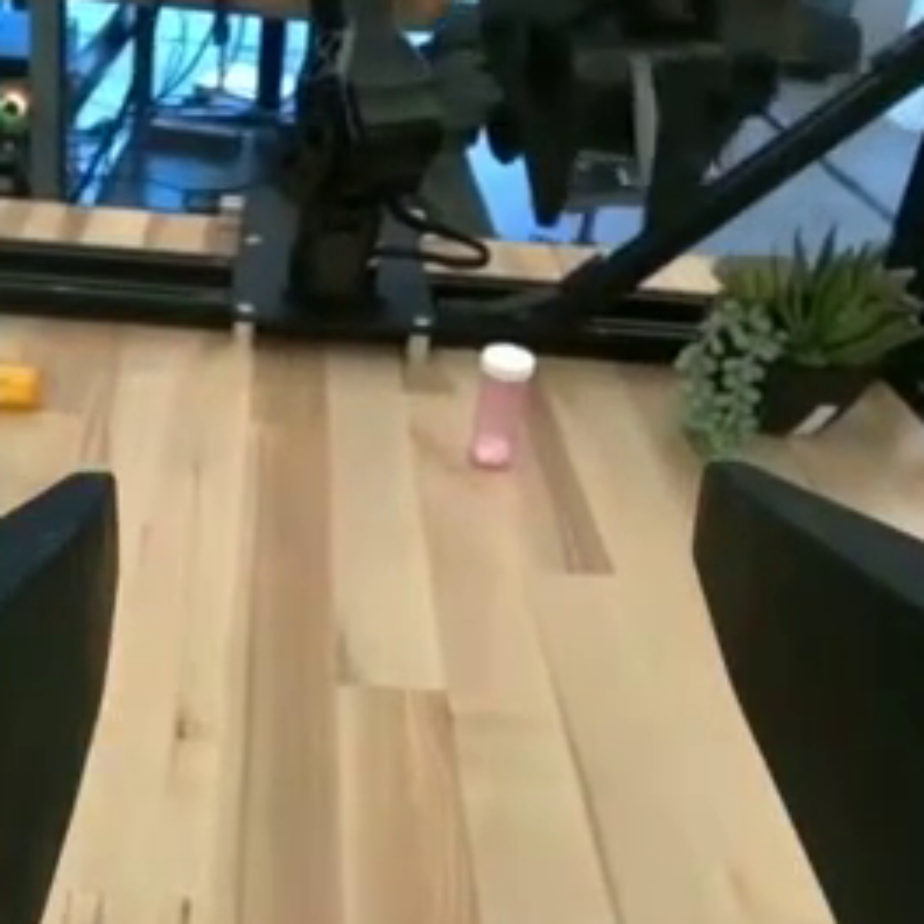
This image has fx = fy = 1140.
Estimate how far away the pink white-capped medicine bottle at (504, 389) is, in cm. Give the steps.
Actual size ≈ 6.8 cm
Edge pixels: (495, 468), (510, 343)
Apparent size = sqrt((510 - 495)^2 + (468 - 343)^2) = 126 px
Distance = focal length * actual size / apparent size = 1140 * 6.8 / 126 = 61.5 cm
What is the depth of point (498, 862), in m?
0.381
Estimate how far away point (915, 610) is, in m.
0.074
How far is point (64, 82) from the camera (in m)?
1.999
